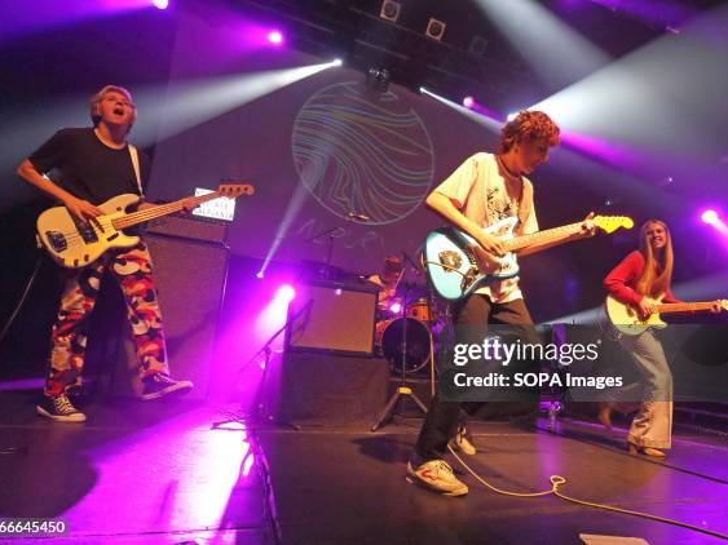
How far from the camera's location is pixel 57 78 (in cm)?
483

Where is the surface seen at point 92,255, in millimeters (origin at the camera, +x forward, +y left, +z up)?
(2827, 1809, 116)

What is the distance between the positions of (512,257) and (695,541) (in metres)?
1.39

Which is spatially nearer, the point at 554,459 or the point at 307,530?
the point at 307,530

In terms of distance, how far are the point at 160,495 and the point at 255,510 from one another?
1.31ft

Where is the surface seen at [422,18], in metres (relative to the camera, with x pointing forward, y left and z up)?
(6.33, -0.87, 3.81)

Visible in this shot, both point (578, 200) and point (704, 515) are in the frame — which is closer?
point (704, 515)

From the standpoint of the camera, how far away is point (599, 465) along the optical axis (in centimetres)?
294

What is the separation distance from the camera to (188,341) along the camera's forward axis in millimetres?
3794

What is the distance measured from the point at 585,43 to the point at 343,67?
144 inches

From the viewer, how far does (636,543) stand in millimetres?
1583

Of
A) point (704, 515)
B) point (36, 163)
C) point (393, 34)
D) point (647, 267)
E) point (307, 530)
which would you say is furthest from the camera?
point (393, 34)

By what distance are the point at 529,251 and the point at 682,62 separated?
5.85 metres

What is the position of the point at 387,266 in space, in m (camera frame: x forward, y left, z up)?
(5.60, -0.31, 0.08)

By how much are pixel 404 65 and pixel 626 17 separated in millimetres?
3185

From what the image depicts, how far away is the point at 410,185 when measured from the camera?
6.62 meters

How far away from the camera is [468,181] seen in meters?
2.33

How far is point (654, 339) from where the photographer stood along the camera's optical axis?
12.2 feet

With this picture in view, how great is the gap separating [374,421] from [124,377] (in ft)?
7.03

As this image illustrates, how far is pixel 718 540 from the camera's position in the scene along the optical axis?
172 centimetres

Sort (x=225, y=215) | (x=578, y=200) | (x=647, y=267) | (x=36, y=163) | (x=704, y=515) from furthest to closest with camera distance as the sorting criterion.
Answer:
1. (x=578, y=200)
2. (x=225, y=215)
3. (x=647, y=267)
4. (x=36, y=163)
5. (x=704, y=515)

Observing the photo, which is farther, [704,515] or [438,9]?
[438,9]

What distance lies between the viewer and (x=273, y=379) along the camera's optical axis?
12.1 ft
